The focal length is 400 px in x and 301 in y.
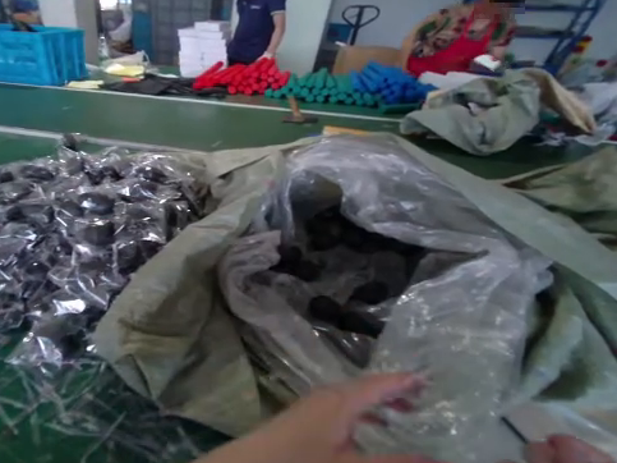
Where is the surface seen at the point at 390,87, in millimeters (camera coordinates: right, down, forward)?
(328, -815, 1834)

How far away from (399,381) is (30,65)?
79.92 inches

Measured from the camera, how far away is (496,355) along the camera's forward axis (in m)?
0.479

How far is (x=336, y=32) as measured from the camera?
462.8 centimetres

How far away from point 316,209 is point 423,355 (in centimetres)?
44.7

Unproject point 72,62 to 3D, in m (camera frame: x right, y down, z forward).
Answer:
(-1.122, -1.108, 1.638)

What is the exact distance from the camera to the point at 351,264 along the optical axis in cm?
70.9

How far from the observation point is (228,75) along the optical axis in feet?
6.142

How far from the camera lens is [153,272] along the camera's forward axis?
43.9 cm

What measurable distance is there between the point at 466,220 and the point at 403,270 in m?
0.127

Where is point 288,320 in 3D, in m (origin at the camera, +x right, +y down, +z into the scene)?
(-0.027, 0.137, 0.492)

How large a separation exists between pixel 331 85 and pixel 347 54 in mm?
2398

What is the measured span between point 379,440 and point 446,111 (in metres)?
1.289

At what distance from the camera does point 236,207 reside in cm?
49.1

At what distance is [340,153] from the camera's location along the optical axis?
595 mm

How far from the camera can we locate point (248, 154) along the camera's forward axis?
0.688m

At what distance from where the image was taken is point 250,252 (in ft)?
1.905
